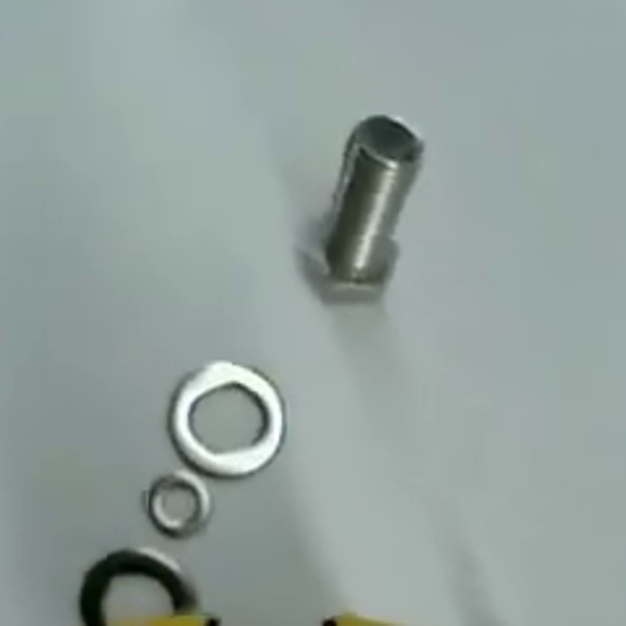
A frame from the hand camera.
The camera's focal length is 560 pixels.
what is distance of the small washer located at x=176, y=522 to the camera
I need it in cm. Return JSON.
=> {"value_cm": 15.7}
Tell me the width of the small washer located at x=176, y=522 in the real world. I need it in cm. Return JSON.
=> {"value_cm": 1.9}
